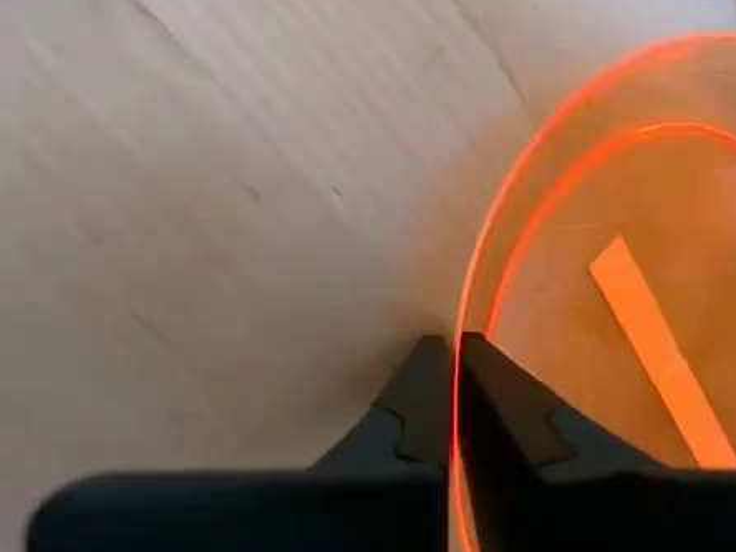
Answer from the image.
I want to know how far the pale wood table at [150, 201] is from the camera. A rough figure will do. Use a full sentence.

The distance between the lens and the pale wood table at [150, 201] is 9 cm.

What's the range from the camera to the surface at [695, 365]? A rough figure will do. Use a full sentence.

In camera coordinates, the surface at [695, 365] has a depth of 14 cm.

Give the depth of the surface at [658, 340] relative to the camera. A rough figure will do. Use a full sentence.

The surface at [658, 340] has a depth from the camera of 14 cm.

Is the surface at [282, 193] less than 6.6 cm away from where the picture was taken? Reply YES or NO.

NO.

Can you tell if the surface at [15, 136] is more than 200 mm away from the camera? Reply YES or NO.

NO.

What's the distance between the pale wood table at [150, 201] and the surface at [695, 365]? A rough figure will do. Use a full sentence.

Going straight from the pale wood table at [150, 201] to the surface at [695, 365] covers 14 cm.

